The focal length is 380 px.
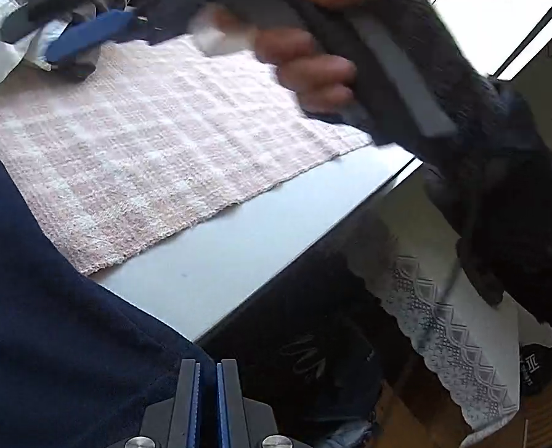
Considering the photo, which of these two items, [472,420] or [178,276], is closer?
[178,276]

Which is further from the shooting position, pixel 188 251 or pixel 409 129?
pixel 188 251

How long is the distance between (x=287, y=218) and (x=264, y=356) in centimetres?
35.1

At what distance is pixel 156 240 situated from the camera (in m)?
0.25

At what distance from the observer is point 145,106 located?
34.4 cm

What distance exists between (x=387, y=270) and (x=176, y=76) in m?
0.69

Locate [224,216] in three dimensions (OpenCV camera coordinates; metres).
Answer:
(-0.041, -0.006, 0.304)

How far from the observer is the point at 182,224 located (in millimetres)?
271

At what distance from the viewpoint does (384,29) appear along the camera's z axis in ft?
0.44

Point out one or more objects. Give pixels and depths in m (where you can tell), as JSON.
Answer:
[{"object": "pink checked cloth", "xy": [154, 150], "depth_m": 0.308}, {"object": "lace cloth", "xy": [450, 335]}]

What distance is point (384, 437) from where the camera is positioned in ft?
2.67

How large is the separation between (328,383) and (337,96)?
622 millimetres

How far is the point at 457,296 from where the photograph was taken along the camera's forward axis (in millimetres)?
907

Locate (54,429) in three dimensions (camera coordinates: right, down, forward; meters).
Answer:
(-0.097, 0.091, 0.130)

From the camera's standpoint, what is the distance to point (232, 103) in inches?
17.52

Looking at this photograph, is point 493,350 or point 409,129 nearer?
point 409,129

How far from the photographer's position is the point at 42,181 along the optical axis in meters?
0.22

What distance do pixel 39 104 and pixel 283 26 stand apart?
0.23 meters
